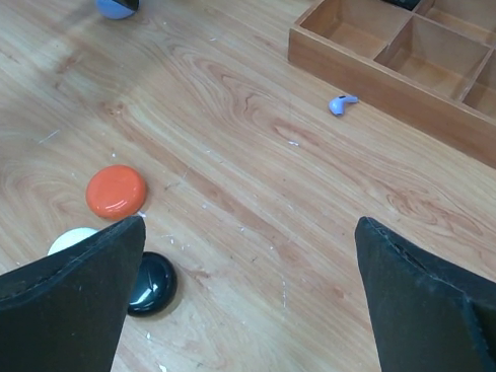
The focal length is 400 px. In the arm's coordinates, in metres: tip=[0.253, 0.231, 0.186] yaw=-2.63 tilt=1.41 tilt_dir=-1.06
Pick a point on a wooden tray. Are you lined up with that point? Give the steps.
Wooden tray: at (427, 64)
Going straight down, the gripper lands at: (256, 320)
Offset right in the picture ~ 0.179 m
Offset up in the picture ~ 0.260 m
Picture right, in the arm's axes = (cos(yaw), sin(yaw)) = (cos(-2.63), sin(-2.63)) = (-0.872, -0.490)
Picture up, in the arm's axes = (-sin(yaw), cos(yaw)) = (0.490, -0.872)
Move = offset right * picture right + offset up * picture up = 0.179 * (-0.872, -0.490) + 0.260 * (0.490, -0.872) = (-0.029, -0.314) m
Goal = tip + move = (0.253, 0.231) + (-0.029, -0.314) = (0.224, -0.083) m
Distance to move = sqrt((-0.029)**2 + (-0.314)**2) = 0.315 m
Lined up (within 0.02 m)? 0.315 >= 0.02, so no
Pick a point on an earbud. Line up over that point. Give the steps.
Earbud: at (337, 104)
Going straight down, the gripper lands at: (256, 320)
Offset right in the picture ~ 0.076 m
Offset up in the picture ~ 0.198 m
Picture right, in the arm's axes = (cos(yaw), sin(yaw)) = (cos(-2.63), sin(-2.63)) = (-0.872, -0.490)
Picture up, in the arm's axes = (-sin(yaw), cos(yaw)) = (0.490, -0.872)
Move = offset right * picture right + offset up * picture up = 0.076 * (-0.872, -0.490) + 0.198 * (0.490, -0.872) = (0.031, -0.210) m
Goal = tip + move = (0.253, 0.231) + (0.031, -0.210) = (0.284, 0.021) m
Distance to move = sqrt(0.031**2 + (-0.210)**2) = 0.212 m
Lined up before moving (within 0.02 m)? 0.212 >= 0.02, so no
